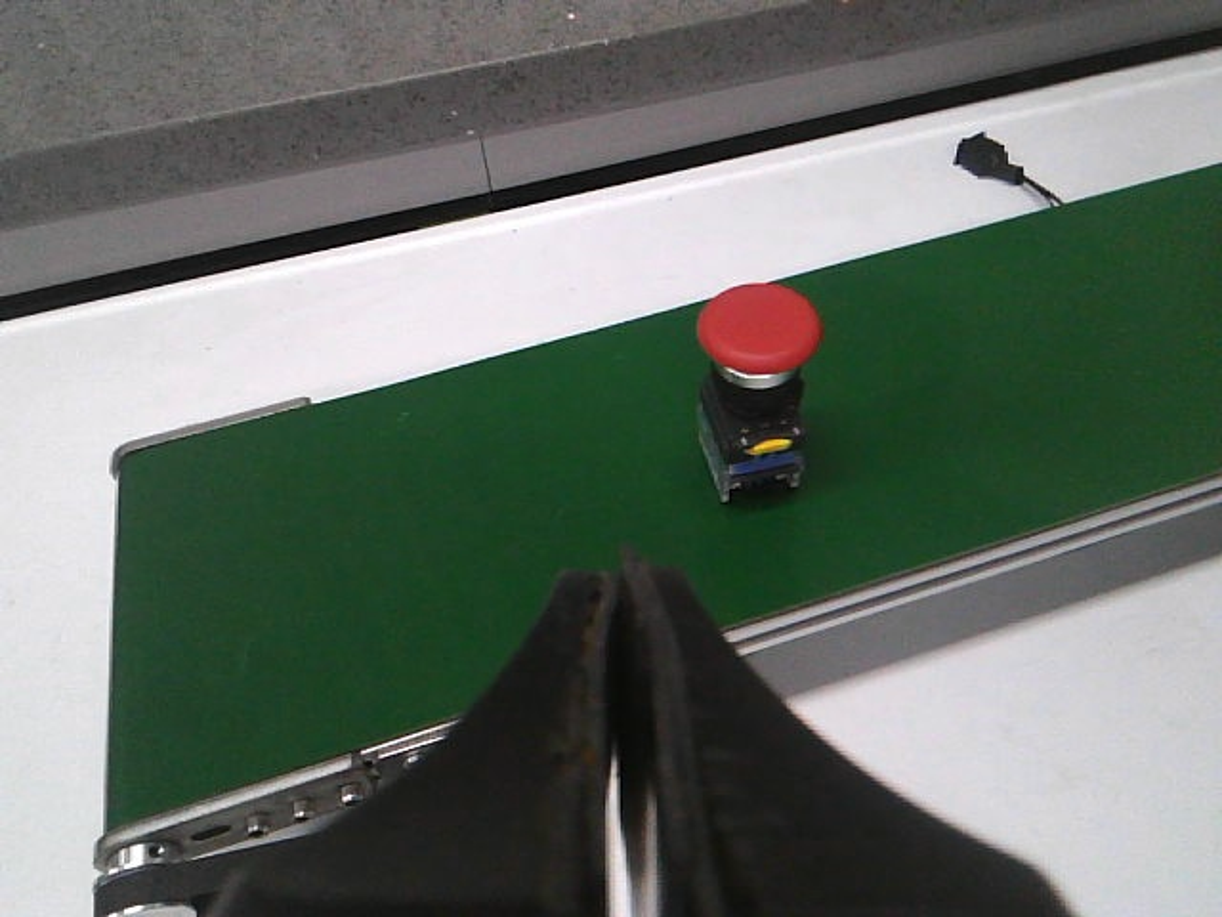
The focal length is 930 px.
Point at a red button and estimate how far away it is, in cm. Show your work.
Location: (757, 329)
Endpoints: (697, 328), (821, 328)
Size in the image = 821 - 697 = 124 px
Actual size ≈ 3.7 cm
Depth = focal length × actual size / size in the image = 930 × 3.7 / 124 = 27.8 cm
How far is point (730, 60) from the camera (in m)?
0.528
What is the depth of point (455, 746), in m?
0.076
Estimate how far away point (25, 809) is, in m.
0.350
